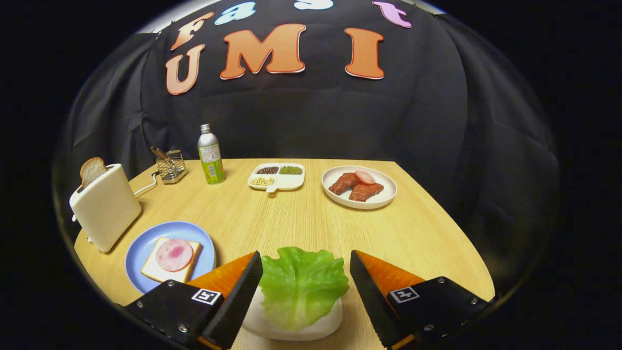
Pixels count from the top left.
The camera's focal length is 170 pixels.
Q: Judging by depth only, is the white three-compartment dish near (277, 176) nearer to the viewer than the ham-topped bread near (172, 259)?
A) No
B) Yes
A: A
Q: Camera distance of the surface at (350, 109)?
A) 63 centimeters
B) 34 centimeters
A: A
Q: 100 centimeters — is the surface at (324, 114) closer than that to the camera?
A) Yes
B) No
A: A
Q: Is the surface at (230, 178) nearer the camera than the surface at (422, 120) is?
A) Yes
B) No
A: A
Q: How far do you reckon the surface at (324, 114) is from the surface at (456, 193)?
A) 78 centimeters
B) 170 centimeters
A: A
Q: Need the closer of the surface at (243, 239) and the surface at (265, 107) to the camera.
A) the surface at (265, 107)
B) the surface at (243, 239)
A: B
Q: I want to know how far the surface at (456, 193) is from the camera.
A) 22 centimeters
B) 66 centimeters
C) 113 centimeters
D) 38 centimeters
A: B
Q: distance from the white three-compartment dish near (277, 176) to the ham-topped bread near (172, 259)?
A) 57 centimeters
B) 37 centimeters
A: B
